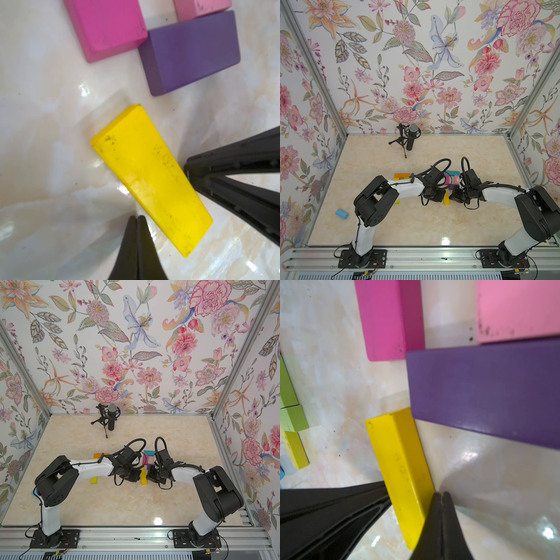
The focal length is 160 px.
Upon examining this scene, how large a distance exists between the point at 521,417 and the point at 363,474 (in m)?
0.157

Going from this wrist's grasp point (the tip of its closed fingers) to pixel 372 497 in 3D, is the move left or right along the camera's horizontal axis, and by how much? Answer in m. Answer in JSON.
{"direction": "left", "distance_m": 0.046}

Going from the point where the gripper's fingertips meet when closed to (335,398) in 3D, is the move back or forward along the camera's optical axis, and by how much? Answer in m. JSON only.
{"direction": "forward", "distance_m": 0.064}

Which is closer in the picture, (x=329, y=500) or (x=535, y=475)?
(x=535, y=475)

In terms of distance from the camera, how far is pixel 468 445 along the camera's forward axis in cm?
7.7

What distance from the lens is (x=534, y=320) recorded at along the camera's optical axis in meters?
0.036

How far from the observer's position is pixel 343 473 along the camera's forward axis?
19.9cm

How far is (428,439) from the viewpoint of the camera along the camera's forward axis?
95mm

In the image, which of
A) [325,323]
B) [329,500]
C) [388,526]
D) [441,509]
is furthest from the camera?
[388,526]

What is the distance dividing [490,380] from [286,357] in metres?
0.247

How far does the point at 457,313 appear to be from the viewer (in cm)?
6.2

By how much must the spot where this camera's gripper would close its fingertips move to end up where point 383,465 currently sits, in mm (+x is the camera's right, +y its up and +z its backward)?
(-37, 23, -2)

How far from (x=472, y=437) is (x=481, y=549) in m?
0.067

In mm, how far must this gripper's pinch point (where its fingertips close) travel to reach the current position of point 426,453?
31

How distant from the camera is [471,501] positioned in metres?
0.085

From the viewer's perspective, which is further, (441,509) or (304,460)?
(304,460)

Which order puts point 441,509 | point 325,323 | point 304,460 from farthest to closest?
1. point 304,460
2. point 325,323
3. point 441,509

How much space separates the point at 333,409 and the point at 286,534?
10.3 cm

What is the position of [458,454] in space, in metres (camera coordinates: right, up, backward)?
(0.021, -0.018, -0.083)

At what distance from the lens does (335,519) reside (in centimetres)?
9.4

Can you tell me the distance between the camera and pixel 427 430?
9.3 centimetres

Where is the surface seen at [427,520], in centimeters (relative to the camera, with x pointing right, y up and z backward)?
(0.4, -4.3, -7.4)

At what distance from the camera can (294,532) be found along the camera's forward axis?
8.8cm

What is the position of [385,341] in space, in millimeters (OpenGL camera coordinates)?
(-15, 34, -74)

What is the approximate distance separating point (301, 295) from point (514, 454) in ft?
0.647

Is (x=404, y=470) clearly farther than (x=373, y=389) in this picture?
No

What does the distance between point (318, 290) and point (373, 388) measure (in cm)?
8.2
